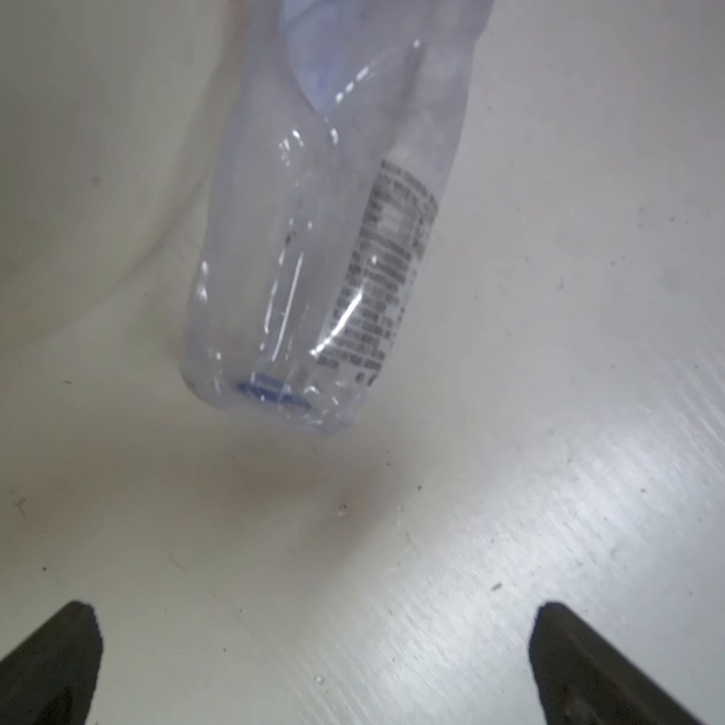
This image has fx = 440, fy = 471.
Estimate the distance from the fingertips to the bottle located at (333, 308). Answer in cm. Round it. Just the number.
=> 6
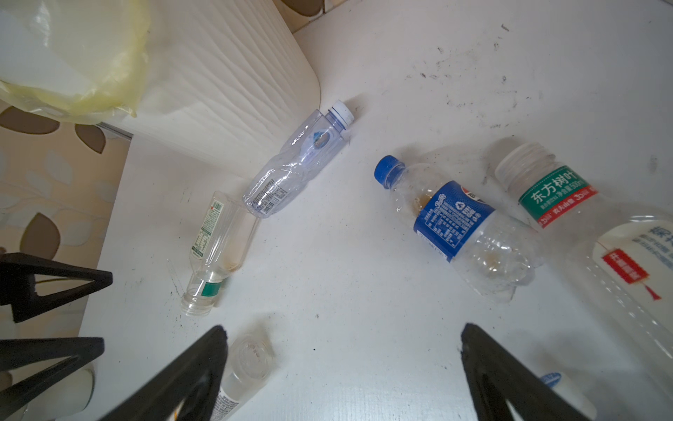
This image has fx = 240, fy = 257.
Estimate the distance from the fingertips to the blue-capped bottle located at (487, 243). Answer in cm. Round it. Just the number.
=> 14
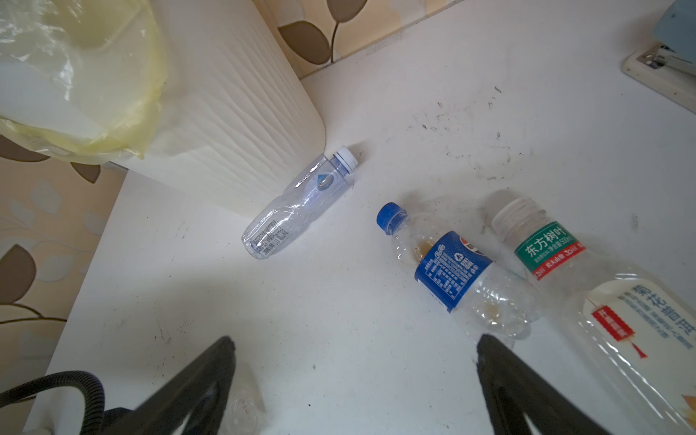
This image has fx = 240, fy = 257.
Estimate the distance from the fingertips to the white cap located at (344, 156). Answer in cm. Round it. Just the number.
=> 26
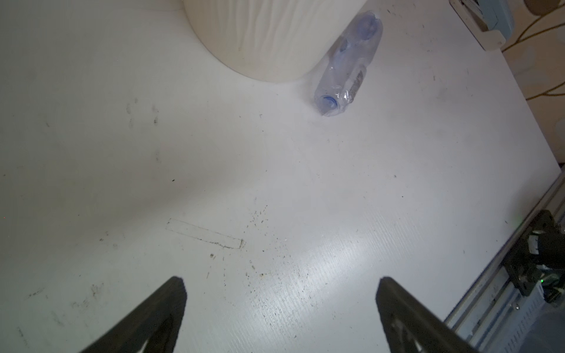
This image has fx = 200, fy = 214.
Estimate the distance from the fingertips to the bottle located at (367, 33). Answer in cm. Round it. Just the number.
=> 36
